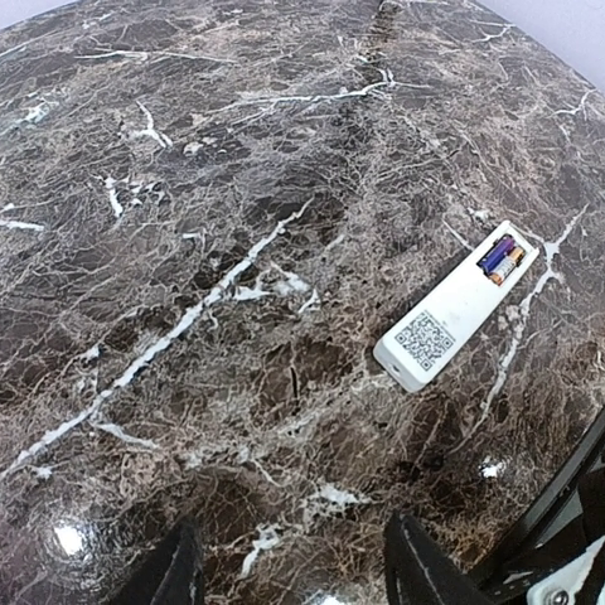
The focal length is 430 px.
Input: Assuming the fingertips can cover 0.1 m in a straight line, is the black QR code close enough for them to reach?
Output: no
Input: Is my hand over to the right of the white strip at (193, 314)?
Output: yes
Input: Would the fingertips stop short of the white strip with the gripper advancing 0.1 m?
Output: yes
